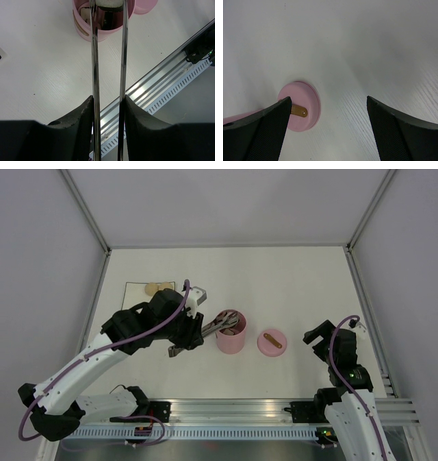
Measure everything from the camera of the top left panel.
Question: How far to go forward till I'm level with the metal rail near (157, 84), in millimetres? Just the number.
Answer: 188

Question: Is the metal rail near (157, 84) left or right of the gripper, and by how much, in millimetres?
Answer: right by 163

